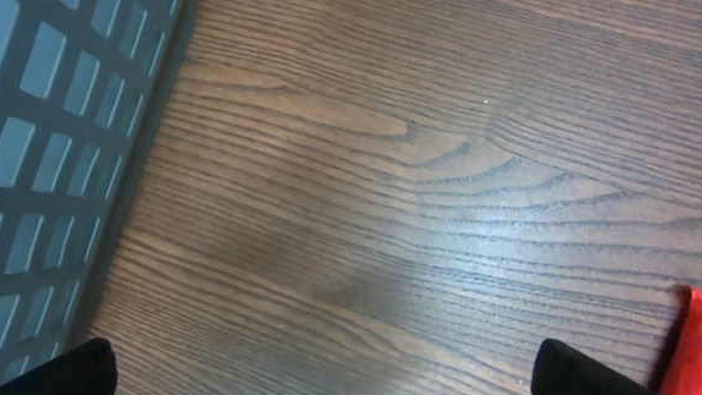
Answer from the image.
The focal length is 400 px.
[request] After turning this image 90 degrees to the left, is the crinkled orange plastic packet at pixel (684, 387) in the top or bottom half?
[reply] top
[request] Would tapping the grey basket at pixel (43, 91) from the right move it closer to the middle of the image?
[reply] no
